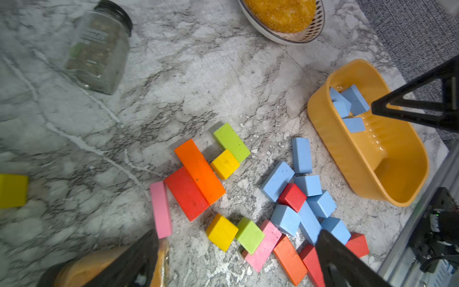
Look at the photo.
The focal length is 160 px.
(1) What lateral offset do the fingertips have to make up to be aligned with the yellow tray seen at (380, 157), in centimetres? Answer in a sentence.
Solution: Lining my fingers up with the yellow tray takes a sideways move of 32.0 cm to the right.
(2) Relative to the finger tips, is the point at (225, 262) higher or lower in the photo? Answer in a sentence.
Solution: The point at (225, 262) is lower in the photo.
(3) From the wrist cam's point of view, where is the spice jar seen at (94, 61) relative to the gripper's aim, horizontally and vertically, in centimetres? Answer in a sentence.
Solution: The planar move that aligns the end effector with the spice jar is 16.1 cm to the left and 8.6 cm up.
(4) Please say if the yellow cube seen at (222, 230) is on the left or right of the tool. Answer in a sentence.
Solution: Relative to the gripper, the yellow cube seen at (222, 230) is on the left.
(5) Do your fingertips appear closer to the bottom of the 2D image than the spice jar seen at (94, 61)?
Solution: Yes.
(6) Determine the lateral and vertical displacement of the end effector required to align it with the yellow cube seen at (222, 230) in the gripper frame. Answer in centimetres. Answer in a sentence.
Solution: The alignment correction needed for the yellow cube seen at (222, 230) in the end effector's frame is 1.5 cm to the left and 8.9 cm down.
